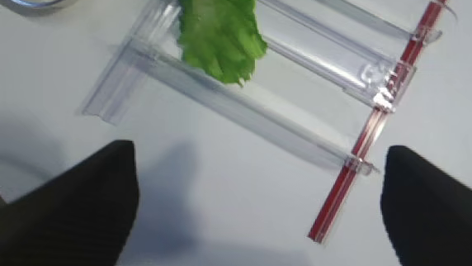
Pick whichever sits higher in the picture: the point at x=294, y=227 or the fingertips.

The fingertips

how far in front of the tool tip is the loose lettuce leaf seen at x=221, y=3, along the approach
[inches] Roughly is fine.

Approx. 4 in

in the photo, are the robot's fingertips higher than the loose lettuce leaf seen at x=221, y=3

No

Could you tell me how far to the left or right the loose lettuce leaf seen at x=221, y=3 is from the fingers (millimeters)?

Left 23 mm

